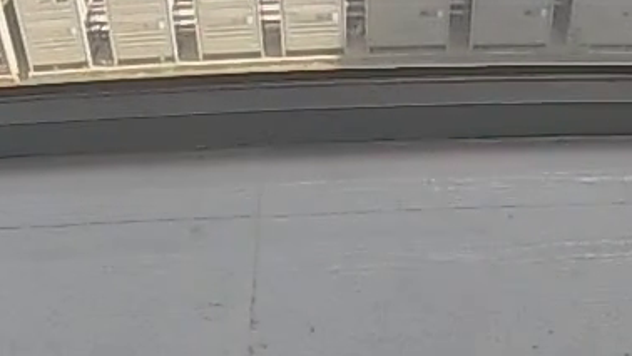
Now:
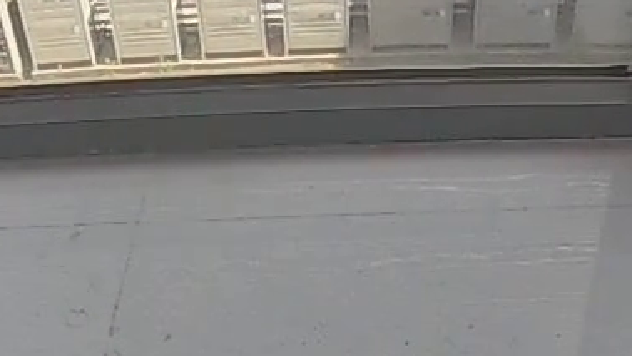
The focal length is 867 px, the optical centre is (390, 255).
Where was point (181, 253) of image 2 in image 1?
[262, 248]
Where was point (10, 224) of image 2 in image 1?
[74, 229]
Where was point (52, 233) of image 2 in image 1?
[121, 235]
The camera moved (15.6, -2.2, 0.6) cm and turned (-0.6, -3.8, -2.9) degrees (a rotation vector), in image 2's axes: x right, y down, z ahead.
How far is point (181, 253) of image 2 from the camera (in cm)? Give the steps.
Same point in image 1: (262, 248)
Lens distortion: small
With the camera's turn undone = (262, 248) rotated by (0.6, 3.8, 2.9) degrees = (321, 234)
Shift in x = 321 - 181 = 140 px
Pixels from centre = 321 - 390 = -69 px
Depth = (focal length * move right - pixels from centre * move ahead) / shift = (867 * 15.6 - (-69) * 0.6) / 140 = (13525.2 - (-41.4)) / 140 = 13566.6 / 140 = 96.9 cm
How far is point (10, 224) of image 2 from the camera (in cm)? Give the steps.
Same point in image 1: (74, 229)
Lens distortion: too large to triangulate
Estimated depth: about 99.2 cm
